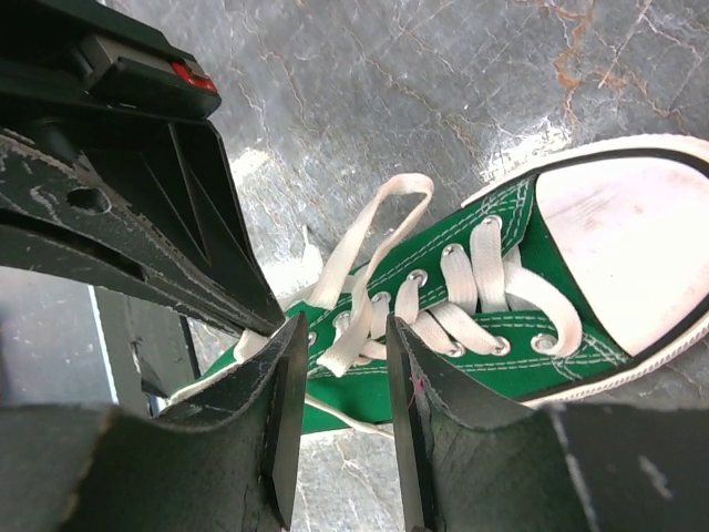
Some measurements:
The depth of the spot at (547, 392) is 6.7 inches.
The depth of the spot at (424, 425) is 3.0 inches.
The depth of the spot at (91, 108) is 4.4 inches.
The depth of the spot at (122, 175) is 5.1 inches.
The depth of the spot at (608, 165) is 5.7 inches.
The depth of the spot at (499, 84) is 8.0 inches.
